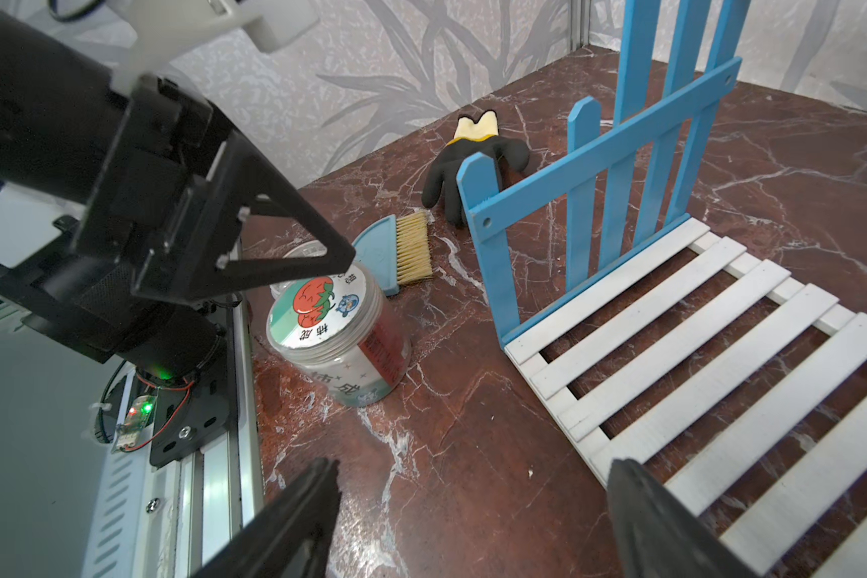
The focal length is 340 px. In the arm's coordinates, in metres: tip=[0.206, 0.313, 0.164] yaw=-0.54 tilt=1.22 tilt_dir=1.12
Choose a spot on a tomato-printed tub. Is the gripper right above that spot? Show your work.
Tomato-printed tub: pixel (334, 329)
Spot straight below the gripper: (530, 550)
Error right in the picture ~ -0.113 m
Error up in the picture ~ 0.106 m
Picture right, in the arm's axes = (cos(yaw), sin(yaw)) = (cos(-0.54), sin(-0.54)) = (0.858, -0.514)
Picture up, in the arm's axes = (-sin(yaw), cos(yaw)) = (0.514, 0.858)
Move = error right * picture right + error up * picture up = -0.113 * (0.858, -0.514) + 0.106 * (0.514, 0.858) = (-0.042, 0.149) m
New position = tip + move = (0.206, 0.313) + (-0.042, 0.149) = (0.164, 0.462) m
Distance to move = sqrt((-0.042)**2 + 0.149**2) = 0.155 m
Lined up (within 0.02 m)? 0.155 >= 0.02, so no
